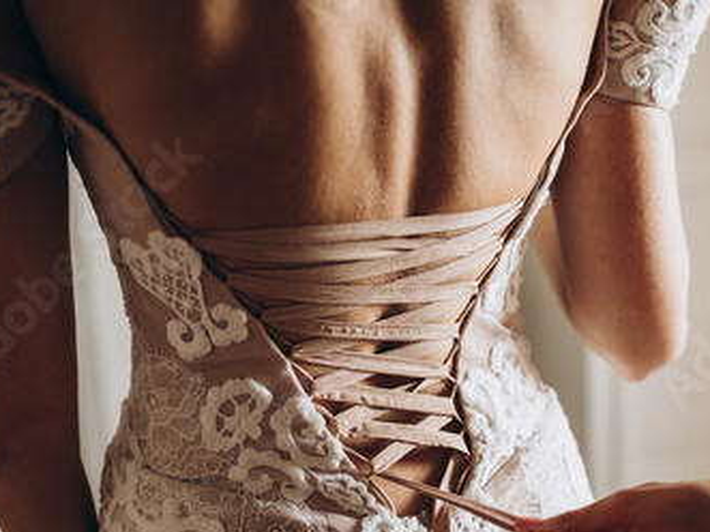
how far apart point (x=346, y=196) and the criss-cross lacing near (x=370, y=318) Answer: About 86 millimetres.
Depth reading at the criss-cross lacing? Answer: About 662 millimetres.
How far off is point (x=346, y=196) from whoever took this picture? Answer: About 627 millimetres.
Give me the depth of point (x=101, y=136). Answer: About 625 millimetres.
Any idea how far point (x=101, y=136) is from point (x=155, y=316)? Answer: About 126 millimetres.
